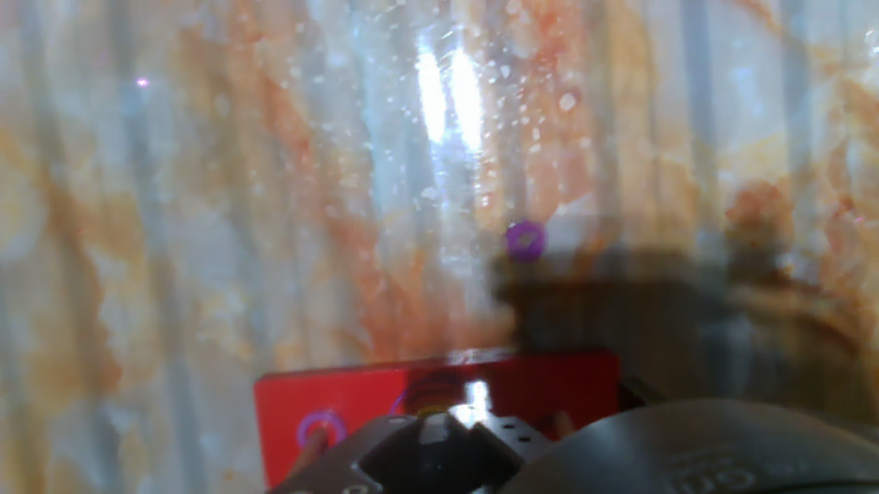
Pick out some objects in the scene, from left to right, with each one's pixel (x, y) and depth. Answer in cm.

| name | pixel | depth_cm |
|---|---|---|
| purple ring | [320, 416] | 30.6 |
| purple ring | [525, 239] | 30.4 |
| red rectangular box | [532, 389] | 30.4 |

